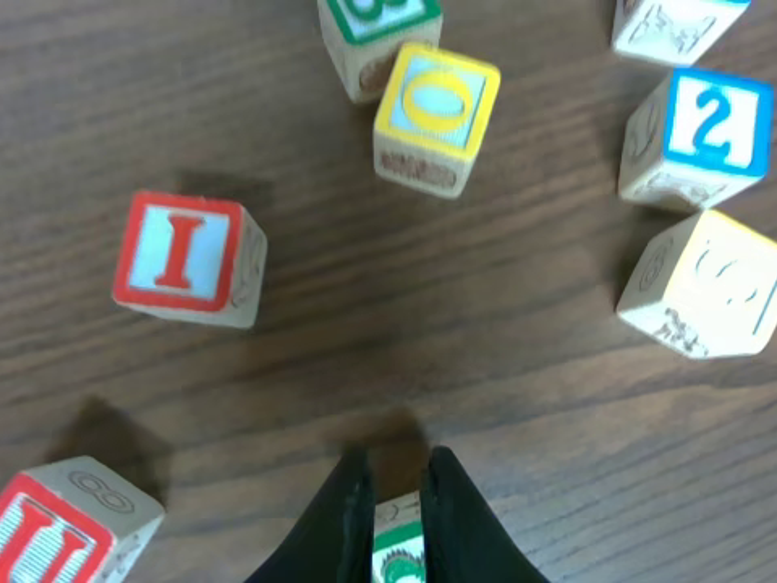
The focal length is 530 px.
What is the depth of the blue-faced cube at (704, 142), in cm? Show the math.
Physical size ~ 4.1 cm
Opposite edges: (626, 129), (770, 153)
Apparent size = sqrt((770 - 626)**2 + (153 - 129)**2) = 146 px
Distance = focal length * physical size / apparent size = 530 * 4.1 / 146 = 14.9 cm
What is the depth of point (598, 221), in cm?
17.2
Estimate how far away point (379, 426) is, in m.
0.158
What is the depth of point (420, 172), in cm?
16.0
